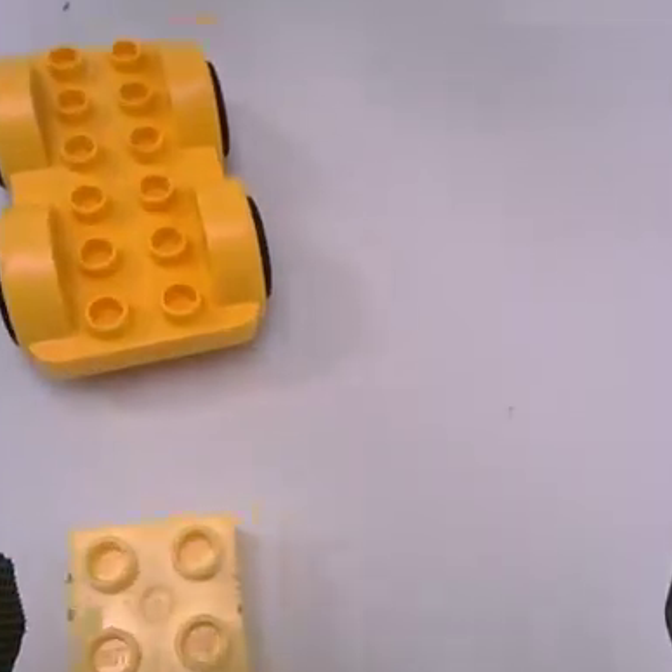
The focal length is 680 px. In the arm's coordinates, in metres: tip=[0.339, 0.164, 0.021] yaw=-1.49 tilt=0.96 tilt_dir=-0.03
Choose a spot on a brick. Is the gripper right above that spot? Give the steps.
Brick: at (158, 641)
Going straight down, the gripper lands at: (303, 631)
Error right in the image: about -0.028 m
Error up in the image: about -0.004 m
Image right, in the arm's axes = (cos(yaw), sin(yaw)) = (cos(-1.49), sin(-1.49)) = (0.081, -0.997)
Image up, in the arm's axes = (-sin(yaw), cos(yaw)) = (0.997, 0.081)
Move = error right * image right + error up * image up = -0.028 * (0.081, -0.997) + (-0.004) * (0.997, 0.081) = (-0.006, 0.028) m
Target = tip + move = (0.339, 0.164) + (-0.006, 0.028) = (0.333, 0.192) m
Length of the move = sqrt((-0.006)^2 + 0.028^2) = 0.029 m
Lined up (within 0.02 m)? 0.029 >= 0.02, so no
